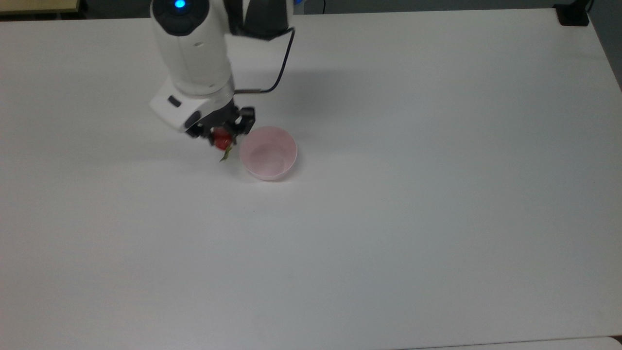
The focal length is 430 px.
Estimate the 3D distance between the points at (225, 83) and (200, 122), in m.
0.109
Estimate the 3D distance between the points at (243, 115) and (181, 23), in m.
0.258
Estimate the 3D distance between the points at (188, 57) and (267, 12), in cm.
12.4
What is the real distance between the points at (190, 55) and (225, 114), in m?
0.171
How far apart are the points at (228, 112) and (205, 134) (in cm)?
10.7
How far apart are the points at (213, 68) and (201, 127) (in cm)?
23.9
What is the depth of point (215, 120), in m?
0.694
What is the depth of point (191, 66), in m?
0.549
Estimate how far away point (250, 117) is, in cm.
75.0
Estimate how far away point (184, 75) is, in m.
0.567
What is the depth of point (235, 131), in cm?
79.4
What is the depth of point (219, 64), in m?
0.577
